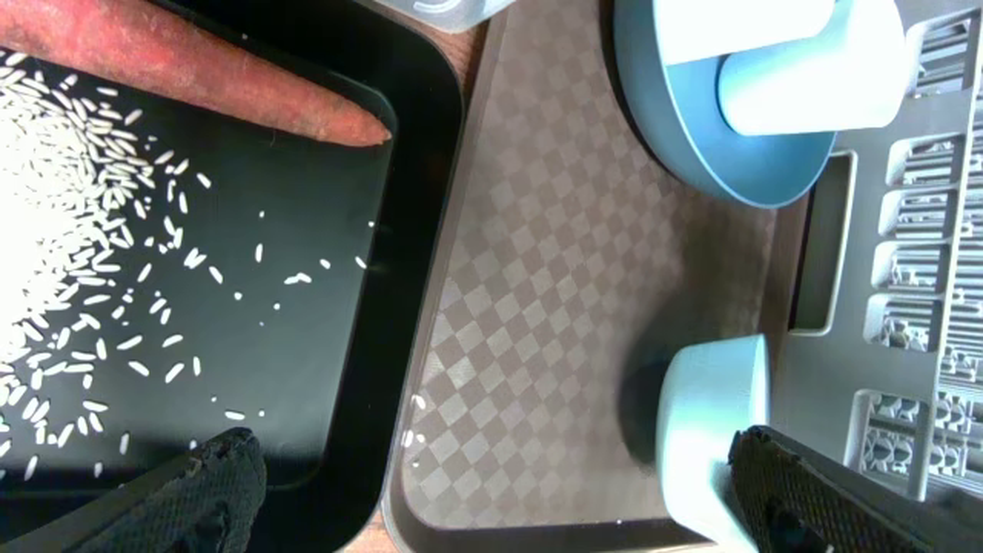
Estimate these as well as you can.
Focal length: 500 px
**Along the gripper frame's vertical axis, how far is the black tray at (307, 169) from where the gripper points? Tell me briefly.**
Shift 2.5 centimetres up.

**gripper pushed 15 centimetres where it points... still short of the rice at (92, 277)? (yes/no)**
No.

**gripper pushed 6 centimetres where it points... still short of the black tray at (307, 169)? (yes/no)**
Yes.

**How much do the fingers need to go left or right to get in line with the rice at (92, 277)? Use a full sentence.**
The left/right gap between the gripper fingers and the rice at (92, 277) measures 12.6 centimetres to the left.

